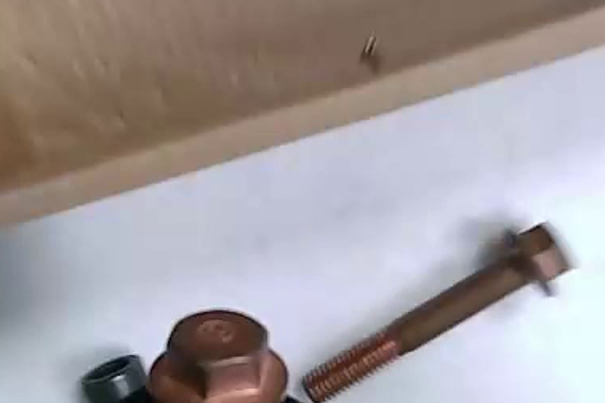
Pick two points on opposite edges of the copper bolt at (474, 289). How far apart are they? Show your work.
Physical size ≈ 6.9 cm
Edges: (331, 358), (559, 249)
Apparent size = √((559 - 331)² + (358 - 249)²) = 253 px
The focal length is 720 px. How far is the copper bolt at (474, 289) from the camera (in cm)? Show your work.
Depth = focal length · physical size / apparent size = 720 · 6.9 / 253 = 19.6 cm
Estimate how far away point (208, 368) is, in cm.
11.8
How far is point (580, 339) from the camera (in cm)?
21.5
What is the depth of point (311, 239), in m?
0.209
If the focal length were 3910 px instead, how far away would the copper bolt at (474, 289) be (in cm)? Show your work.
Depth = focal length · physical size / apparent size = 3910 · 6.9 / 253 = 106.6 cm
